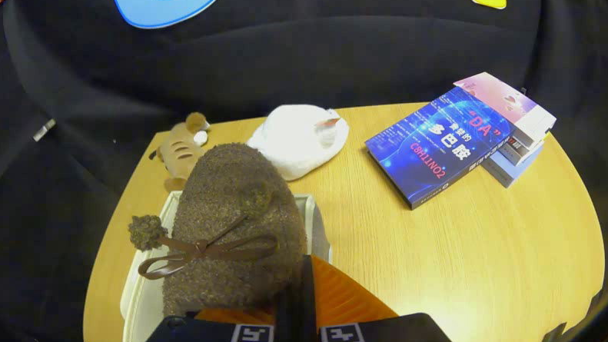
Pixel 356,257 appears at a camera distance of 376 mm.
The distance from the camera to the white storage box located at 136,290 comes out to 203 mm.
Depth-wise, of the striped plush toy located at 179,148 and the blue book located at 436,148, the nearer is the blue book.
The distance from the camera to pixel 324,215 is 438 mm.
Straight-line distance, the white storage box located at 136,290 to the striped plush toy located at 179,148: 407 mm.
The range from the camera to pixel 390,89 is 662 mm.
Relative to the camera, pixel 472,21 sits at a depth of 465 mm.
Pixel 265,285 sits 107 mm from the camera.
